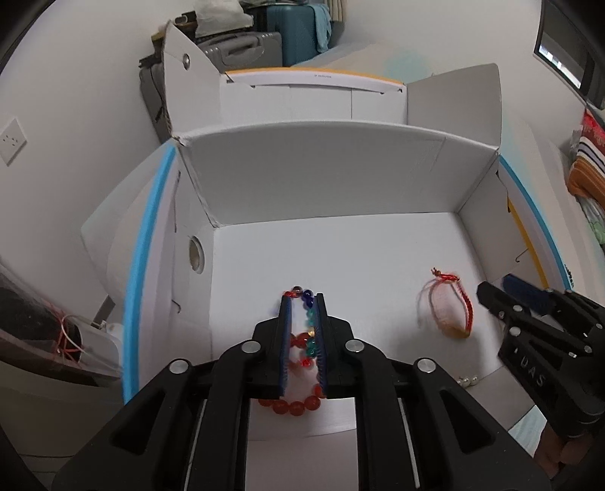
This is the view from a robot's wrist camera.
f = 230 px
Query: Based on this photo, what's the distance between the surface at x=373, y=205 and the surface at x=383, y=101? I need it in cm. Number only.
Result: 25.3
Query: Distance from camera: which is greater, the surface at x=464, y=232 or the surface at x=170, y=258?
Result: surface at x=464, y=232
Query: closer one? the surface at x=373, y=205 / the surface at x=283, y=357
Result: surface at x=283, y=357
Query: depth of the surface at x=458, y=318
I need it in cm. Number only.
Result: 20.3
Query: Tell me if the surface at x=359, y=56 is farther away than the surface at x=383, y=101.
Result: yes
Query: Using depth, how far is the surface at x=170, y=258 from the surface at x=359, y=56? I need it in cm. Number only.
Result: 99.9
